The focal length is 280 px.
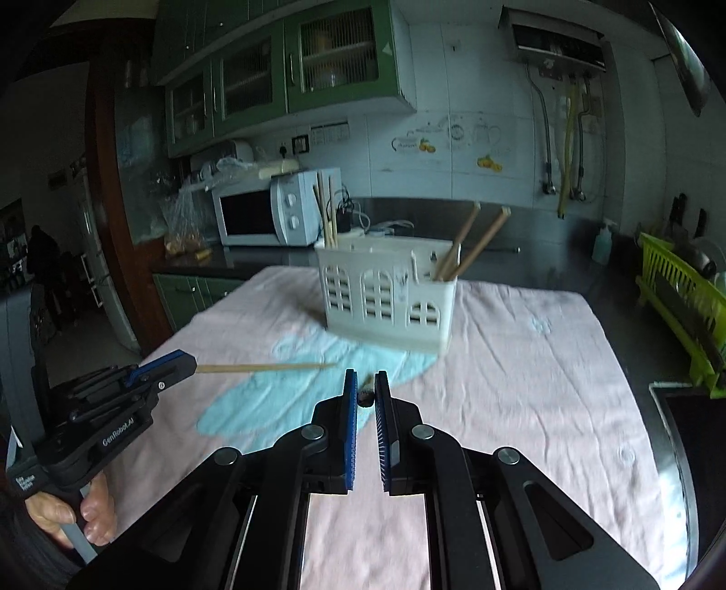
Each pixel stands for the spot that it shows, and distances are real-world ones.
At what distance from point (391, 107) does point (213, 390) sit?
38.18 inches

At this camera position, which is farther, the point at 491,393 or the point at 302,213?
the point at 302,213

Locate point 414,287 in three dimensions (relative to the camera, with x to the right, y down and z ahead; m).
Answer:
(0.065, -0.027, 0.340)

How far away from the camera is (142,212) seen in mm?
979

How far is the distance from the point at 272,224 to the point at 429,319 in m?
0.737

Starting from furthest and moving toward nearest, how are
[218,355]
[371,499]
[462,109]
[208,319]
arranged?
1. [462,109]
2. [208,319]
3. [218,355]
4. [371,499]

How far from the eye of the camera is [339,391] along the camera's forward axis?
32.9 cm

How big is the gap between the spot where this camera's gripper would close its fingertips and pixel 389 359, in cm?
25.4

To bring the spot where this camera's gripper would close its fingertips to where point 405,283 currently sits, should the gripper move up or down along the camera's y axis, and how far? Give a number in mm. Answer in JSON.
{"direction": "up", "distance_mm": 67}

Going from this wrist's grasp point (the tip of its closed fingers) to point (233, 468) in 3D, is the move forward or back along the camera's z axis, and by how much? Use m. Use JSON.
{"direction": "back", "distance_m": 0.068}

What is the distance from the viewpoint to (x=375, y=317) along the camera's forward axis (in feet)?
1.265

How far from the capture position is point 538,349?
14.10 inches

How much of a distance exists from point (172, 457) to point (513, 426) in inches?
15.30

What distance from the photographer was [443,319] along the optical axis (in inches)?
13.89

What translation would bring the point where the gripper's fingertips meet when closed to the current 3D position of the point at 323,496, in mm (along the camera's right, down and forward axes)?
(-37, 135, 83)

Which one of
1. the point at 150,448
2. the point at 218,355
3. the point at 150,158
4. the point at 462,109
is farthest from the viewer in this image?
the point at 150,158

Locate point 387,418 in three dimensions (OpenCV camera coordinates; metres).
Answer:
(0.008, 0.036, 0.087)

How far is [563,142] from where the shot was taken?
0.695 metres

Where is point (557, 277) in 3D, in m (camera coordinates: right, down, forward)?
(0.526, -0.084, 0.617)

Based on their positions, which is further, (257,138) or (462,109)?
(257,138)

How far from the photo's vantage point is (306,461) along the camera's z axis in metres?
0.069

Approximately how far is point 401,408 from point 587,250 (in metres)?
1.175

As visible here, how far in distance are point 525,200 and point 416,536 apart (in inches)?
43.30

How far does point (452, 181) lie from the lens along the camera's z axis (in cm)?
95.9

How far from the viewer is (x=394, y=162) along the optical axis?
0.992 meters

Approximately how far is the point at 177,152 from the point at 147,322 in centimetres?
81.3
